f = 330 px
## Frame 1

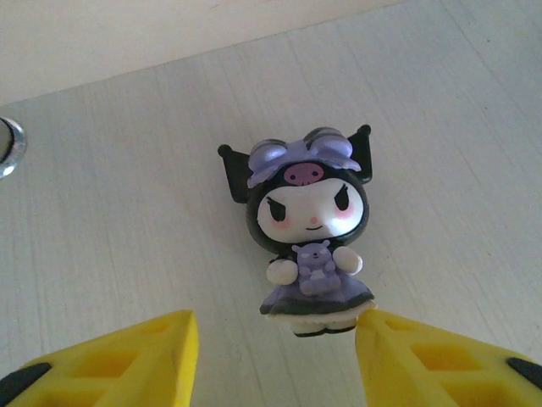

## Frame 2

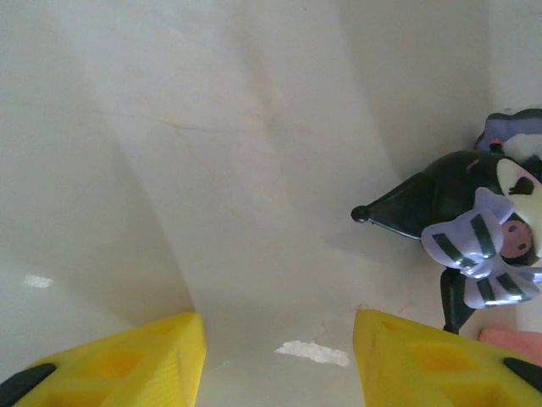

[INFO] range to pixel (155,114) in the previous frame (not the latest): 13.5 centimetres
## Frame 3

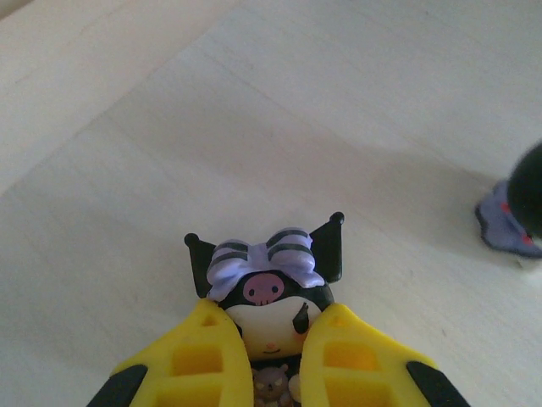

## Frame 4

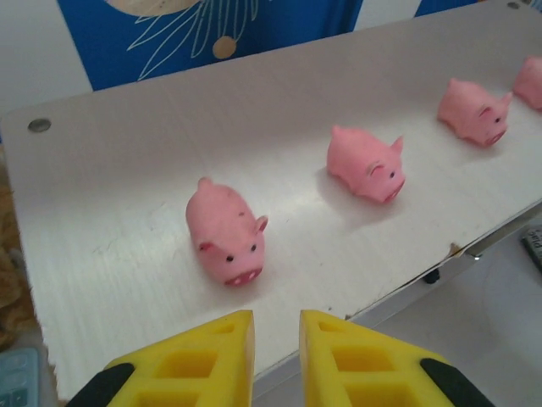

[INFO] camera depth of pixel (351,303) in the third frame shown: 11.6 centimetres
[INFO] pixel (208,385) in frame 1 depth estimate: 10.2 centimetres
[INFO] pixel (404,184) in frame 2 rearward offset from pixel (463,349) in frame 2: 2.1 centimetres
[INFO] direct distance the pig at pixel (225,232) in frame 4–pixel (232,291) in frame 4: 3.1 centimetres
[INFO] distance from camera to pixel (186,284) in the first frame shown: 11.2 centimetres
